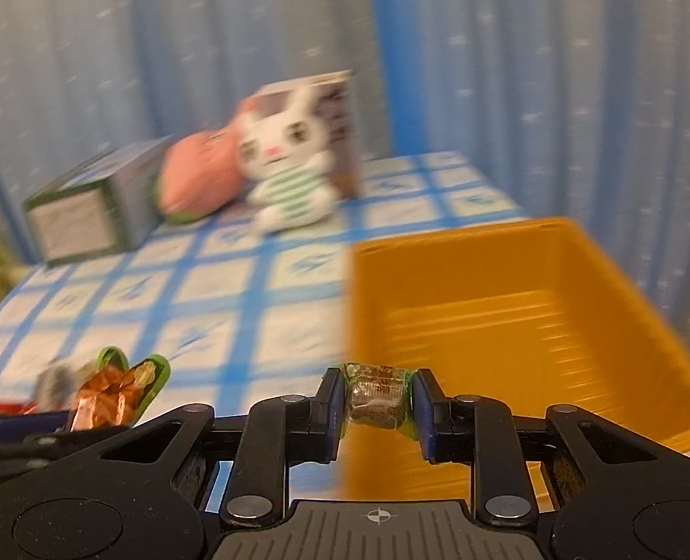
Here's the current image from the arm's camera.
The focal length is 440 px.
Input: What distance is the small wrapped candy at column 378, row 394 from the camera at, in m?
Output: about 0.126 metres
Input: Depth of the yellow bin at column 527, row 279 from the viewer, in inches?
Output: about 15.7 inches
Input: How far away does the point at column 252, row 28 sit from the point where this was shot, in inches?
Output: about 31.5 inches
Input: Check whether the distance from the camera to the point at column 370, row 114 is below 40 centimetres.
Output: nope
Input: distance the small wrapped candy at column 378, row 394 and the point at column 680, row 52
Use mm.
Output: about 922 millimetres
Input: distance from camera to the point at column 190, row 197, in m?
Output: about 0.650 metres
